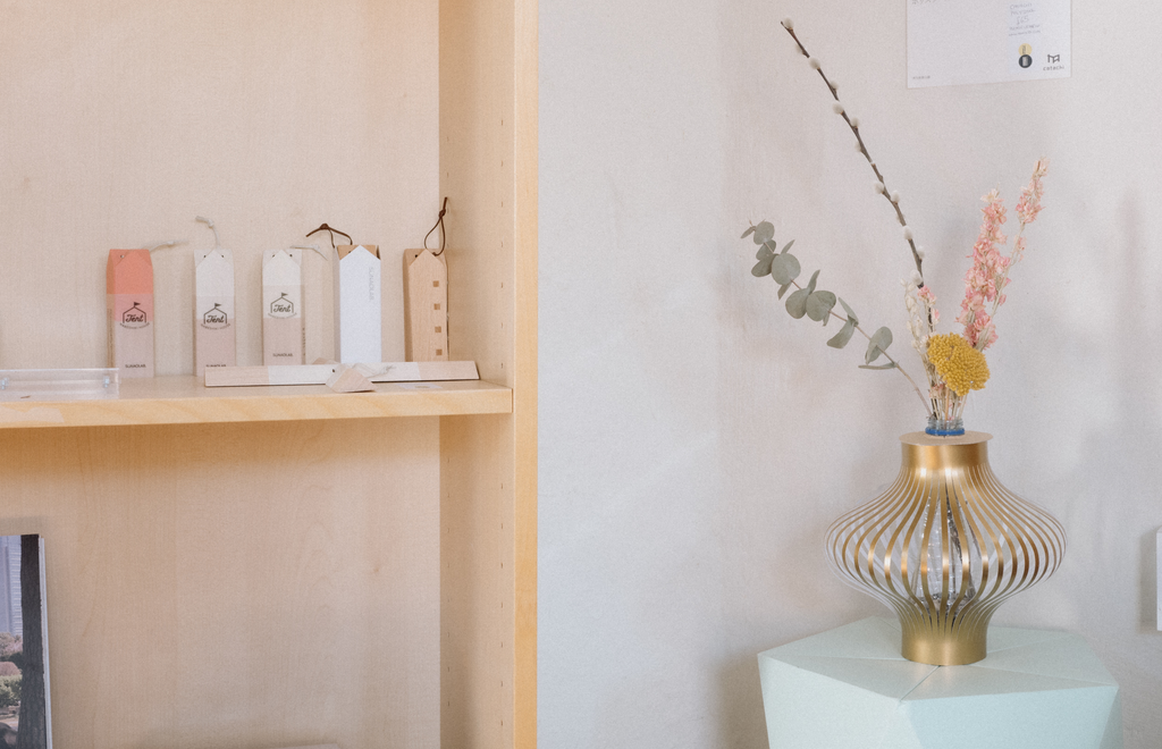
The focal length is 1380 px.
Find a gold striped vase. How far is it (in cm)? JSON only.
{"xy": [946, 546], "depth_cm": 119.3}
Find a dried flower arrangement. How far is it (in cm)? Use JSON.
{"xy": [924, 314], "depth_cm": 131.9}
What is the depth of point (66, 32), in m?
1.13
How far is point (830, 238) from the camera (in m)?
1.39
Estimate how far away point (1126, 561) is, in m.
1.33
